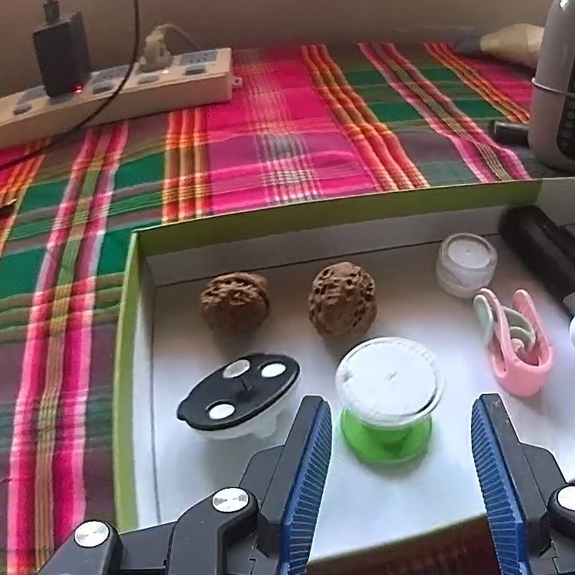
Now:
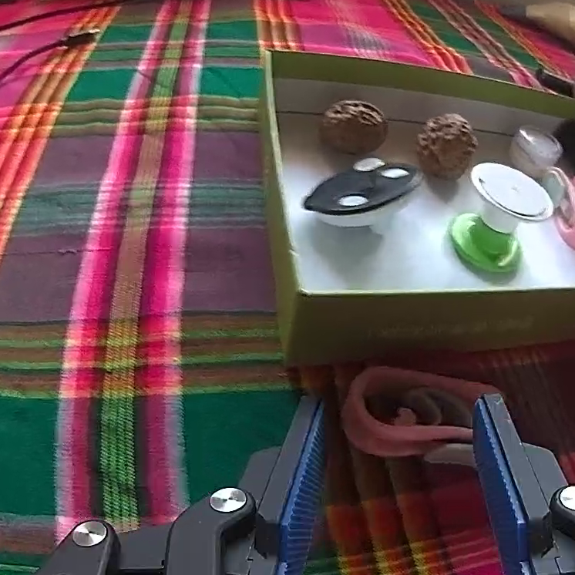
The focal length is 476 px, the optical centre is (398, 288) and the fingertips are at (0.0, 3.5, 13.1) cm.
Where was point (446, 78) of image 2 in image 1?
[346, 201]
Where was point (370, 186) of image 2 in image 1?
[243, 390]
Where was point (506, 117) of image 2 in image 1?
[431, 225]
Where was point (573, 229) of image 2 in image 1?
[507, 372]
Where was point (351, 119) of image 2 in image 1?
[221, 302]
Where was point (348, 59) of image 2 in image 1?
[231, 208]
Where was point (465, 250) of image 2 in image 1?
[357, 445]
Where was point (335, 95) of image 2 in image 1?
[216, 262]
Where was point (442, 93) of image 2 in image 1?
[342, 222]
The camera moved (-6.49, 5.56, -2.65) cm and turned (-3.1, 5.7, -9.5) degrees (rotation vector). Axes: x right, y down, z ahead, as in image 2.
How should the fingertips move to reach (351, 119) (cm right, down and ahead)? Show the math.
Same point in image 1: (221, 302)
Lens distortion: small
With the camera's turn undone = (221, 302) rotated by (3.1, -5.7, 9.5) degrees = (167, 242)
Parallax in x = 167 - 351 = -184 px
Pixels from centre = 167 - 398 = -231 px
Depth = (focal length * move right - pixels from centre * move ahead) / parallax = (476 * (-6.49) - (-231) * (-2.65)) / (-184) = (-3089.24 - 612.15) / (-184) = -3701.39 / (-184) = 20.1 cm
Right of the camera ~ -2.1 cm
Down from the camera ~ -7.5 cm
Offset = (right, down, depth) - fingertips = (-2.1, -7.5, 20.1) - (0.0, 3.5, 13.1) = (-2.1, -11.0, 7.0) cm
Is that point where the fingertips would close? no
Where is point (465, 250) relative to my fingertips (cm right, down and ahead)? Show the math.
Same point in image 1: (357, 445)
Lens distortion: small
With the camera's turn undone = (357, 445) rotated by (3.1, -5.7, 9.5) degrees = (287, 407)
Parallax in x = 287 - 465 = -178 px
Pixels from centre = 287 - 398 = -111 px
Depth = (focal length * move right - pixels from centre * move ahead) / parallax = (476 * (-6.49) - (-111) * (-2.65)) / (-178) = (-3089.24 - 294.15) / (-178) = -3383.39 / (-178) = 19.0 cm
Right of the camera = (x - centre x) * depth / focal length = (465 - 398) * 19.0 / 476 = 2.7 cm
Down from the camera = (y - centre y) * depth / focal length = (250 - 288) * 19.0 / 476 = -1.5 cm
Offset = (right, down, depth) - fingertips = (2.7, -1.5, 19.0) - (0.0, 3.5, 13.1) = (2.7, -5.0, 5.9) cm
Is that point where the fingertips would close? no
